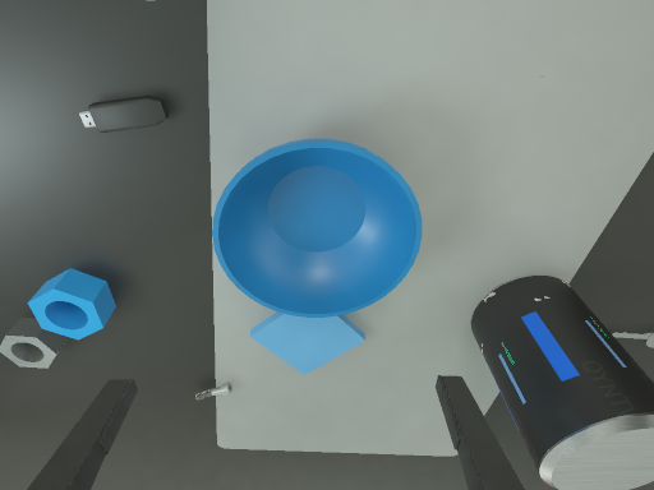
left or right from the jaws to the plug: left
the nut at x=27, y=351 left/right from fingers (m): left by 0.20
the nut at x=27, y=351 forward separation from the fingertips along the approach axis (m): 0.12
the can lateral side relative to the gripper: right
Euclidean distance to the nut at x=68, y=314 from fingertips (m): 0.21
tool tip to the bolt (m): 0.22
end effector tip to the key distance (m): 0.31
